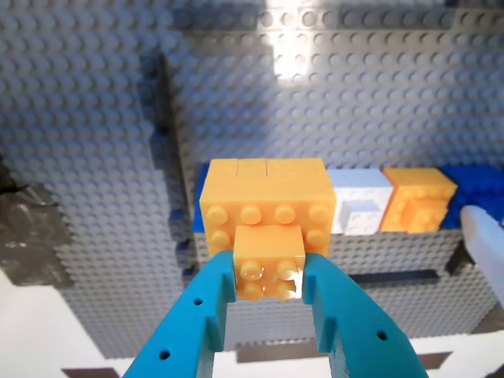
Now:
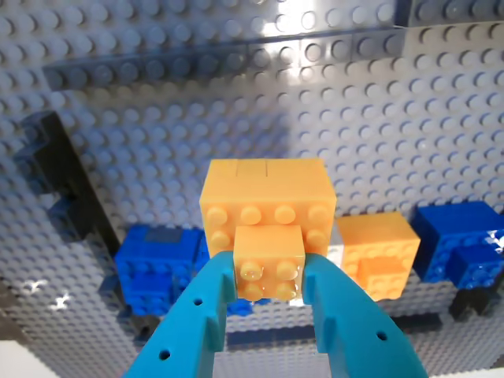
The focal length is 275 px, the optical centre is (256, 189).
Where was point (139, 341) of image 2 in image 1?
[187, 276]
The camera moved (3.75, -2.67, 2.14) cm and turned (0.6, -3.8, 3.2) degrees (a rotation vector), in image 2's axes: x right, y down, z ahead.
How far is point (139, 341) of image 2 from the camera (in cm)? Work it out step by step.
In image 1: (187, 276)
Lens distortion: small
Corrected for the turn = (187, 276) rotated by (-0.6, 3.8, -3.2) degrees = (211, 281)
Parallax in x = 211 - 139 = 72 px
Pixels from centre = 211 - 256 = -45 px
Depth = (focal length · move right - pixels from centre · move ahead) / parallax = (275 · 3.75 - (-45) · 2.14) / 72 = (1031.25 - (-96.3)) / 72 = 1127.55 / 72 = 15.7 cm
